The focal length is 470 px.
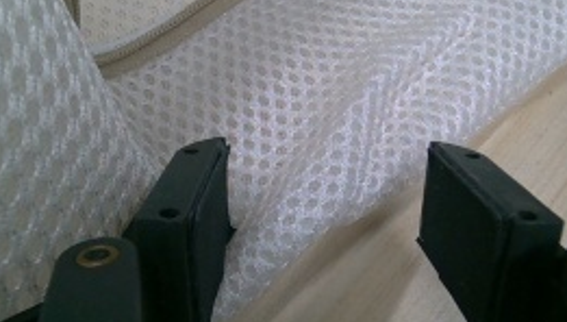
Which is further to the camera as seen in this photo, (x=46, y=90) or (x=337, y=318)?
(x=337, y=318)

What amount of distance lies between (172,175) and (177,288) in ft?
0.064

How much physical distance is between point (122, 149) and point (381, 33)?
74mm

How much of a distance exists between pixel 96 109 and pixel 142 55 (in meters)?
0.044

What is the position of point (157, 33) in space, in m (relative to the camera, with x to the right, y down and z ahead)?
(-0.032, -0.032, 0.123)

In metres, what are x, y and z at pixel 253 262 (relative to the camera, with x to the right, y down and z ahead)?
(-0.006, 0.019, 0.090)

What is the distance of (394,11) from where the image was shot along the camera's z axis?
129 mm

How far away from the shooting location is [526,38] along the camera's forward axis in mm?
131

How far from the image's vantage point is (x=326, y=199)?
0.103m

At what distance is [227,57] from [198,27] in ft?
0.041

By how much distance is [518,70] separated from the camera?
12.8 cm

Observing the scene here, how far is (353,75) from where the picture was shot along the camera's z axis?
0.389ft

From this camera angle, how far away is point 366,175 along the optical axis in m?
0.107

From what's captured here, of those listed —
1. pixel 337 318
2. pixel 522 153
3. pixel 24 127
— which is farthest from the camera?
pixel 522 153

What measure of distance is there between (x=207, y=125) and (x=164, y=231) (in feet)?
0.173

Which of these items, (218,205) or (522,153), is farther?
(522,153)

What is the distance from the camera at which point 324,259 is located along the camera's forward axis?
109mm

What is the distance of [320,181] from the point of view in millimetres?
104

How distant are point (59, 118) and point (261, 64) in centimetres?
5.9

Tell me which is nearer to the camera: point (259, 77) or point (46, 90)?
point (46, 90)

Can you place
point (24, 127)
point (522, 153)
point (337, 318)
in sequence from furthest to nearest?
point (522, 153) → point (337, 318) → point (24, 127)

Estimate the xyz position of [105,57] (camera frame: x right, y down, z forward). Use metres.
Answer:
(-0.044, -0.025, 0.118)

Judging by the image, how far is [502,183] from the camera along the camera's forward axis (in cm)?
7.5
